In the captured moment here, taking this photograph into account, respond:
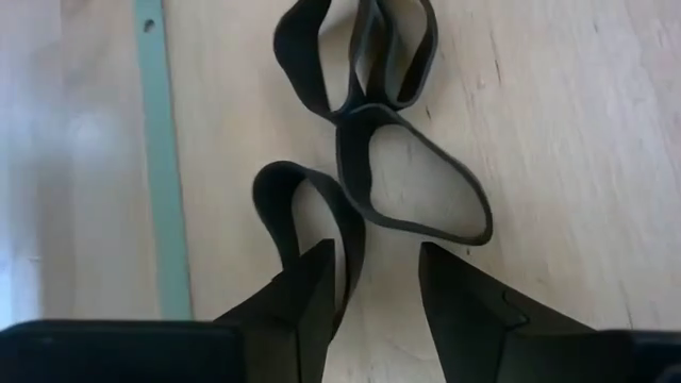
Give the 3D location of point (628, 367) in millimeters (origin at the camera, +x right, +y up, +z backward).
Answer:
(31, -19, -37)

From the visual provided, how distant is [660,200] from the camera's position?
0.091 m

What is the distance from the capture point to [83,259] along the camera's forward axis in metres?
0.165

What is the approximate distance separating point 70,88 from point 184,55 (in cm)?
7.4

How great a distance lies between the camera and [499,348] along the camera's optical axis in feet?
0.202

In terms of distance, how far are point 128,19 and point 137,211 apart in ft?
0.309

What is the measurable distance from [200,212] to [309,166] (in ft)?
0.174

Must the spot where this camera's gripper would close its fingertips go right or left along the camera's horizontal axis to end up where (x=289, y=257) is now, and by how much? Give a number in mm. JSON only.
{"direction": "left", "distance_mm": 29}

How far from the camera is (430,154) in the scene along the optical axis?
0.113 metres

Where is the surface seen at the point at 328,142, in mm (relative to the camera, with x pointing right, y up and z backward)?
(-6, 19, -125)

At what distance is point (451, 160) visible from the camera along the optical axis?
10.7cm

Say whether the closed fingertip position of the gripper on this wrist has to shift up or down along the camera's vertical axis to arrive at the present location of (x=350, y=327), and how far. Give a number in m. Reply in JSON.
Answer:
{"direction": "down", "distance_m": 0.026}

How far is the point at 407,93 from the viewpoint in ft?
0.360

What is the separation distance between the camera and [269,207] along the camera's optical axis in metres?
0.124

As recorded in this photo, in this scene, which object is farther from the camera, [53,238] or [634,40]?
[53,238]

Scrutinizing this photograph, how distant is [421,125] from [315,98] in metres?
0.037

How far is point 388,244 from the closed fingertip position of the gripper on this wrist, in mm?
8

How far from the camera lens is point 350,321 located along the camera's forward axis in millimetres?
118

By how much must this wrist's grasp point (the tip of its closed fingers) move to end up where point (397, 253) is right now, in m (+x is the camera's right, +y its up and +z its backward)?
(0.008, 0.000, -0.004)

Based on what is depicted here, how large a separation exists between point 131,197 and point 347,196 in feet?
0.364

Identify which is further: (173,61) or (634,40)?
(173,61)

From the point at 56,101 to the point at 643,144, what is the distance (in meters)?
0.250

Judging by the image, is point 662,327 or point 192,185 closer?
point 662,327

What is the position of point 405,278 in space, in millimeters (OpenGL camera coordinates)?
(20, -27, -113)

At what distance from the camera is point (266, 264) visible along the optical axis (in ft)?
0.431
